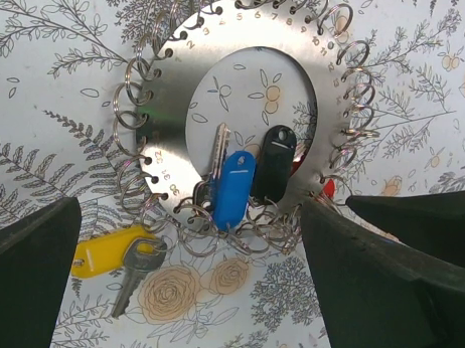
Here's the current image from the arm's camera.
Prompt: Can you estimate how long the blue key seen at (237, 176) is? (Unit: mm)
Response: 48 millimetres

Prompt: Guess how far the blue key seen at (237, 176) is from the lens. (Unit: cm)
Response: 22 centimetres

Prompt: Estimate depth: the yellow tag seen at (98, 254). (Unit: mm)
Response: 206 millimetres

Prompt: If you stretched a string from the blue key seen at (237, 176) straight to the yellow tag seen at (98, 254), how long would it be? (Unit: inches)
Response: 3 inches

